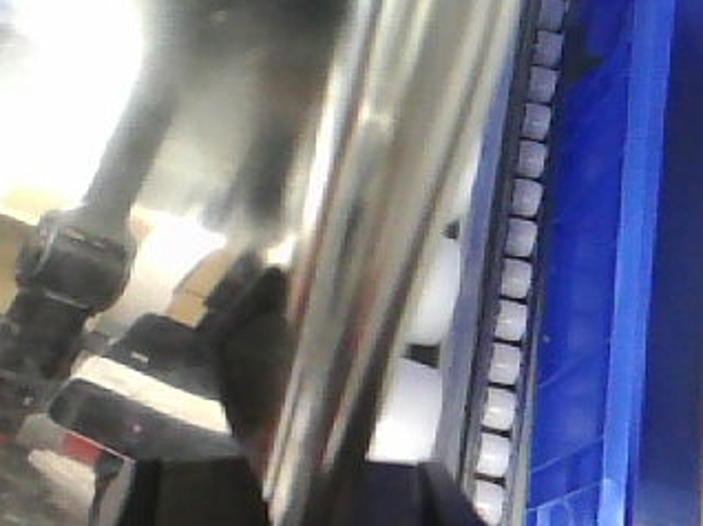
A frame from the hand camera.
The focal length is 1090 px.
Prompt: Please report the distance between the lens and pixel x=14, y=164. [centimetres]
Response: 19.8 cm

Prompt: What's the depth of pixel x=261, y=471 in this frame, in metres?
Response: 0.111 m

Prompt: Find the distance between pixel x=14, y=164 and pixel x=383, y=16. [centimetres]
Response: 8.6 cm

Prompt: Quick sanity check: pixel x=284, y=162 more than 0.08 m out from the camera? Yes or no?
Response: yes

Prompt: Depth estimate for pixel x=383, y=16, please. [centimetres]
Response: 14.6 cm

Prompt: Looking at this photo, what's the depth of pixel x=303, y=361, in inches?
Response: 4.4 in

